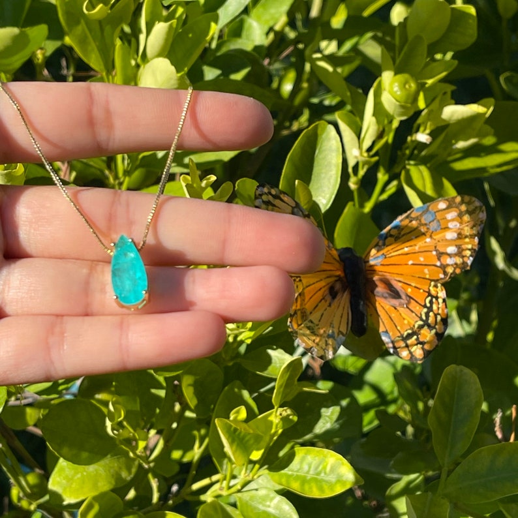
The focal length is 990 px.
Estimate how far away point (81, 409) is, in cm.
27.2
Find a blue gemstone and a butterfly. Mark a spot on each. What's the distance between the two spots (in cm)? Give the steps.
Blue gemstone: pixel (128, 275), depth ≈ 26.8 cm
Butterfly: pixel (383, 278), depth ≈ 30.0 cm
Difference in the image plane ≈ 7.3 cm
Depth difference = 30.0 − 26.8 = 3.2 cm
Total distance = √(difference in the image plane² + depth difference²) = √(7.3² + 3.2²) = 8.0 cm
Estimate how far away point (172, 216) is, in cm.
27.9
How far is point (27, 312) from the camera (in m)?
0.276
